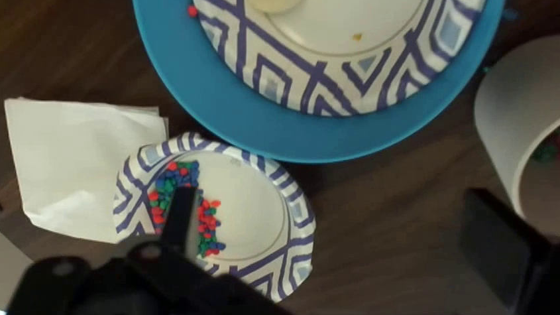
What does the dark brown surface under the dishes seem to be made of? It seems to be made of wood or a wood-look material.
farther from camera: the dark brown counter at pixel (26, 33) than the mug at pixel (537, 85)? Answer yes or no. Yes.
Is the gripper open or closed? The gripper is open.
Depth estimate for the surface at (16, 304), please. 3.6in.
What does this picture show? A dark gripper is over a dark wooden surface with a patterned paper plate or bowl holding small red, blue and green pieces, a larger blue dish with another patterned plate in it, a white napkin and a white cup-like container.
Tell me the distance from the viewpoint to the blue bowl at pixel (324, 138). 10.6in.
